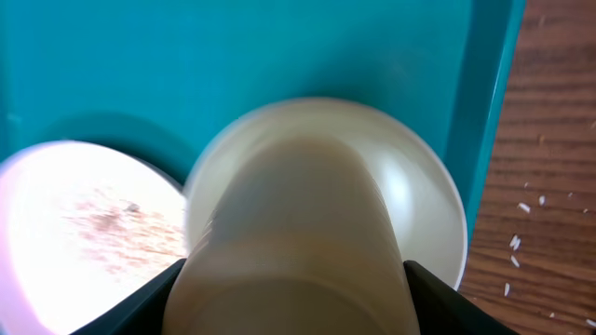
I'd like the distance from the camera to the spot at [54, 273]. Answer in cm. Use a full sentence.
The camera sees the spot at [54, 273] at a depth of 21.5 cm.

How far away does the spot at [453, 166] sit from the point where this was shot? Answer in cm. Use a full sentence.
The estimated depth of the spot at [453, 166] from the camera is 15.5 cm.

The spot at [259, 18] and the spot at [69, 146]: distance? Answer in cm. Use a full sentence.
The segment joining the spot at [259, 18] and the spot at [69, 146] has a length of 13.3 cm.

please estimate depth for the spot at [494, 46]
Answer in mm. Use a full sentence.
The depth of the spot at [494, 46] is 140 mm.

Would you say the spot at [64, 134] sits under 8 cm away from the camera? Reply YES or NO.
NO

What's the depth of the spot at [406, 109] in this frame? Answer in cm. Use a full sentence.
In camera coordinates, the spot at [406, 109] has a depth of 15.6 cm.

